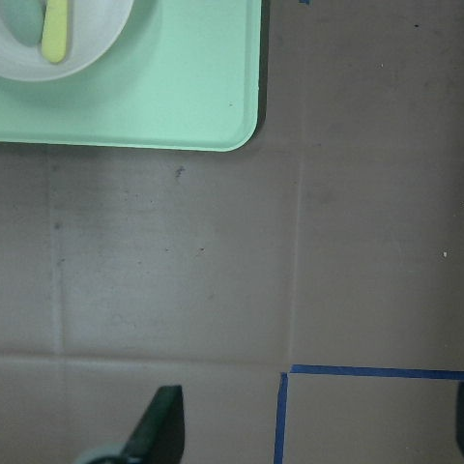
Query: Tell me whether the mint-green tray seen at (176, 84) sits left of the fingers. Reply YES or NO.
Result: YES
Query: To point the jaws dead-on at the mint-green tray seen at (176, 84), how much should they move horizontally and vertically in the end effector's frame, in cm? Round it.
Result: 12 centimeters to the left; 17 centimeters up
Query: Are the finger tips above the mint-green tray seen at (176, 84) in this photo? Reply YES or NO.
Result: NO
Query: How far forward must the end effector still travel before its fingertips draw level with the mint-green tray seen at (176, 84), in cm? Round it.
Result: ~29 centimeters
